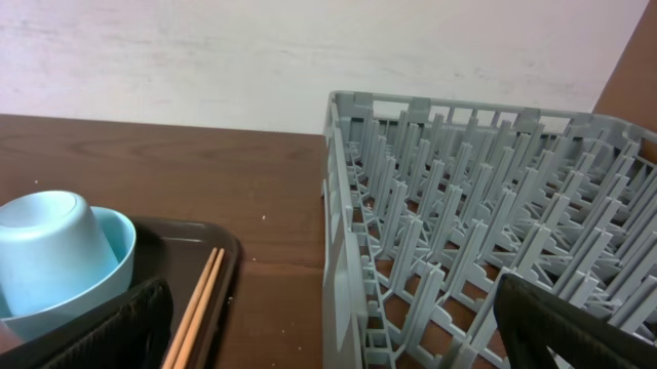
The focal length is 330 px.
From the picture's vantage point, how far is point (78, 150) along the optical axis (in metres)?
0.487

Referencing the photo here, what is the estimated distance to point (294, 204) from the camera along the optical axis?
0.423 m

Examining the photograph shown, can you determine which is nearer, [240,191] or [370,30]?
[240,191]

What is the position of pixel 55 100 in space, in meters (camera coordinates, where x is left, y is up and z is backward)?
(0.462, 0.141, -0.565)

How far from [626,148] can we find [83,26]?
84.9 cm

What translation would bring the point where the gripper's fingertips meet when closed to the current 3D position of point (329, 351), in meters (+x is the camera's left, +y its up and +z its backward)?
(-0.003, -0.081, -0.133)

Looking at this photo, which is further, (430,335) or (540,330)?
(430,335)

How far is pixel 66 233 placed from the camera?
22.3cm

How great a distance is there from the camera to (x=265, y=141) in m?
0.570

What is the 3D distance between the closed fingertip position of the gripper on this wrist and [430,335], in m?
0.226

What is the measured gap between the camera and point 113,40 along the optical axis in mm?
521

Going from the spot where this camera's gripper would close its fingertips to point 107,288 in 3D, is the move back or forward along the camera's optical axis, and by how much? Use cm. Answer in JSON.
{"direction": "forward", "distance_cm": 14.3}

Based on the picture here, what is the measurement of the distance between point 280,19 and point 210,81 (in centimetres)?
15.5

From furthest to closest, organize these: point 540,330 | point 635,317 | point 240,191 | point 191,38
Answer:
point 191,38 → point 240,191 → point 635,317 → point 540,330

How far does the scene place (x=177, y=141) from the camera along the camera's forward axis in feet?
1.770

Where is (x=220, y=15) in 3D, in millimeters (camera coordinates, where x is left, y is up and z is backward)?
(162, 259, -511)

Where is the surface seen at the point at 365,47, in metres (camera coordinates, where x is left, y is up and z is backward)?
(-0.066, 0.221, -0.542)

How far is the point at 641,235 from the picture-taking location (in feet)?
1.235

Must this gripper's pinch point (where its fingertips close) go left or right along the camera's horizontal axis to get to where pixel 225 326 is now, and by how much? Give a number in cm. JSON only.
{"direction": "left", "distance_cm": 8.1}

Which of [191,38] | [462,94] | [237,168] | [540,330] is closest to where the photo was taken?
[540,330]

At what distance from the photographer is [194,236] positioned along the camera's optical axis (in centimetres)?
34.8

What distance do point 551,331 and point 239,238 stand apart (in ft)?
1.056

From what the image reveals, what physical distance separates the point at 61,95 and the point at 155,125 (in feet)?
0.519

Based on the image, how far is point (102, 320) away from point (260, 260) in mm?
272

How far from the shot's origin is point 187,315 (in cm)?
26.2

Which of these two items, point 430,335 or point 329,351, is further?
point 430,335

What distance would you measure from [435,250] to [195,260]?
0.803 feet
